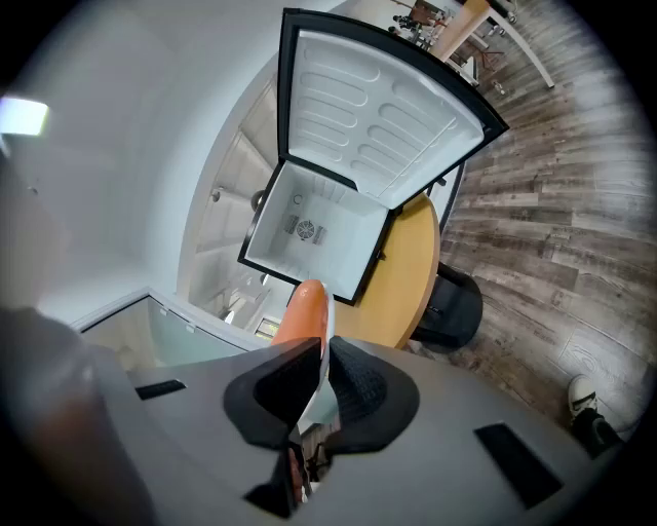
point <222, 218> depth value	3.06 m
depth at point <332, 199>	0.69 m
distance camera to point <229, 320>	3.69 m
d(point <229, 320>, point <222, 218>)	2.69 m
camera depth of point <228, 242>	3.58 m
